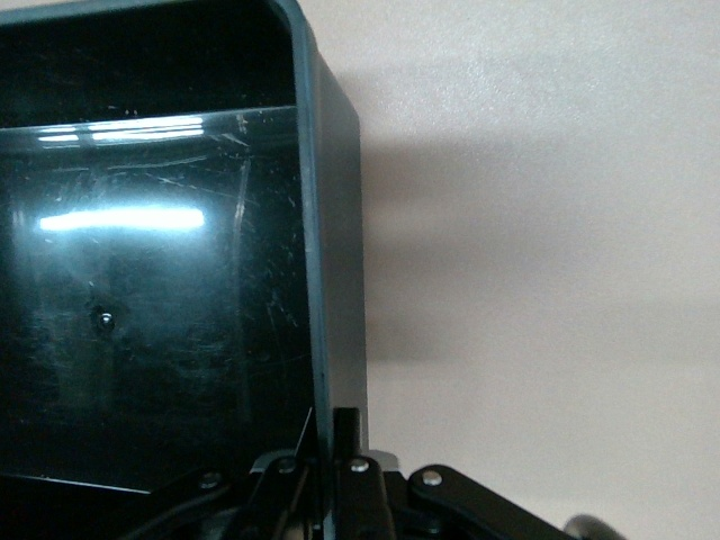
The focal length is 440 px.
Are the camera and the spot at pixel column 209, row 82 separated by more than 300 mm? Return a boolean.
False
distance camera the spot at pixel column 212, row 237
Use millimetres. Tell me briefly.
Looks like 226 mm.
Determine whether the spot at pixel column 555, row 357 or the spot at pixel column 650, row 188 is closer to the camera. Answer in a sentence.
The nearer one is the spot at pixel column 650, row 188.
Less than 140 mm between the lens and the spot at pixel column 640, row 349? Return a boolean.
False
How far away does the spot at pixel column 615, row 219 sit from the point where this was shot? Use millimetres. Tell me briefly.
Somewhere near 214 mm.
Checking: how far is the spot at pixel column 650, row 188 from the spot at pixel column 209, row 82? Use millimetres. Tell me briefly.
roughly 204 mm
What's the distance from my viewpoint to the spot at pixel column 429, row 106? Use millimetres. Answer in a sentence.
Its depth is about 210 mm.
